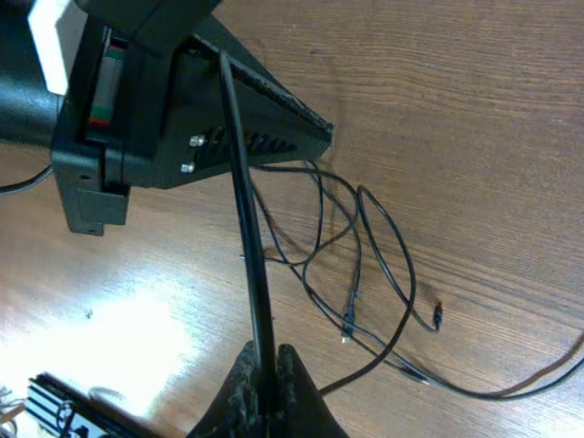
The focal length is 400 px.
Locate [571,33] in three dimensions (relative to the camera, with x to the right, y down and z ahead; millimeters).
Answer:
(234, -156, 339)

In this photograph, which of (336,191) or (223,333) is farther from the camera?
(223,333)

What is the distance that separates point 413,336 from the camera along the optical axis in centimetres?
39.6

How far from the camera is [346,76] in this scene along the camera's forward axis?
412 millimetres

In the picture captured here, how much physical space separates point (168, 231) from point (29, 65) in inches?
15.82

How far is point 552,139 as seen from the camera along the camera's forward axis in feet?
1.135

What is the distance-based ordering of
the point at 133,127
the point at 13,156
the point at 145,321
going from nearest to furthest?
the point at 133,127 < the point at 145,321 < the point at 13,156

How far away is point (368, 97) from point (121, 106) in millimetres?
324

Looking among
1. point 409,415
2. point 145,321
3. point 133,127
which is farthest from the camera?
point 145,321

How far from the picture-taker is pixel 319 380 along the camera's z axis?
435 millimetres

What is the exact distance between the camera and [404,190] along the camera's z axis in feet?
1.292

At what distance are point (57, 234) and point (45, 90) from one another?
55.1cm

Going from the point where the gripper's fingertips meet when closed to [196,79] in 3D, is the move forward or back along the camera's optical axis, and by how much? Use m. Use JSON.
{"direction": "forward", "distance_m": 0.039}

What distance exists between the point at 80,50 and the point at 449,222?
0.340 meters

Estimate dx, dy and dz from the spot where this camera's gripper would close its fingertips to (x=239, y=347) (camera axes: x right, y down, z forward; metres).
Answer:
(-0.059, 0.120, 0.378)

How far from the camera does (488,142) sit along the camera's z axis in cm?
36.5

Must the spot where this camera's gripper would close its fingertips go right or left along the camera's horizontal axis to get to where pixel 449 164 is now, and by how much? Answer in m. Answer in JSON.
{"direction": "right", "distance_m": 0.152}

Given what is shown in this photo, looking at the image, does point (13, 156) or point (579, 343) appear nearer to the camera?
point (579, 343)

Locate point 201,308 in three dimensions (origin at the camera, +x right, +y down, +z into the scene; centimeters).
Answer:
(-11.4, 11.2, 49.2)

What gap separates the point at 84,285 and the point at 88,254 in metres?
0.047

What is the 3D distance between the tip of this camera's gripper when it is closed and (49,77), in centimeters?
10.9

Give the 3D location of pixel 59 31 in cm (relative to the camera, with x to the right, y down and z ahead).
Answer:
(-7.2, -5.8, 11.8)

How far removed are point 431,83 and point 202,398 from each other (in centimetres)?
44.9

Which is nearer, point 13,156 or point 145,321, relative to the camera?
point 145,321

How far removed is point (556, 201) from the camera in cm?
34.7

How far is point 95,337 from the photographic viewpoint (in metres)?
0.565

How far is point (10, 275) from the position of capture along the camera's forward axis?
0.639 meters
